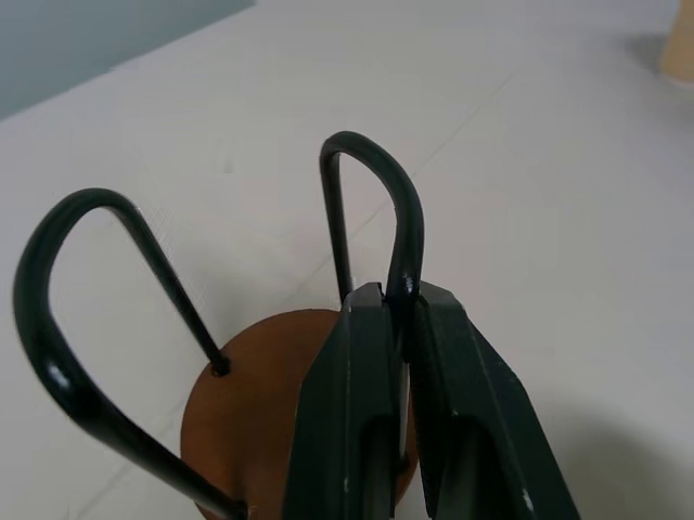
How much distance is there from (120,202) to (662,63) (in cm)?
46.7

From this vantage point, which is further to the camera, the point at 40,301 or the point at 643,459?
the point at 643,459

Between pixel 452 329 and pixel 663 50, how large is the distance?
19.32 inches

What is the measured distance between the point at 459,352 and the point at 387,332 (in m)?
0.012

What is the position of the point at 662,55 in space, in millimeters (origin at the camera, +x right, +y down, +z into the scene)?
(299, -196, 402)

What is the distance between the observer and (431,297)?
8.0 centimetres

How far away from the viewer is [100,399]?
0.070 metres

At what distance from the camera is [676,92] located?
0.362 m

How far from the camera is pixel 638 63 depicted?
39.8cm

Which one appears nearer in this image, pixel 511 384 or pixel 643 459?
pixel 511 384

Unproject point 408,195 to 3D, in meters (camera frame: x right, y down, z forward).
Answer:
(0.012, -0.014, 0.088)

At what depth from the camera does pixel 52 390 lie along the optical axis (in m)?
0.067

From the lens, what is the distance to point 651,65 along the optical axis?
39.3 centimetres

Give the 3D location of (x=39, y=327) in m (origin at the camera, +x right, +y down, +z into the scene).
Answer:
(-0.049, 0.011, 0.068)

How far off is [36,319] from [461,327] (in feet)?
0.229

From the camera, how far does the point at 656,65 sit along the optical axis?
39.2 centimetres

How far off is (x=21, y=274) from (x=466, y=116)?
0.357 meters

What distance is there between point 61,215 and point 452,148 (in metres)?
0.298

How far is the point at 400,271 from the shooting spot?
8.3cm

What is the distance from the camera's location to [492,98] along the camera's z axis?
1.253ft
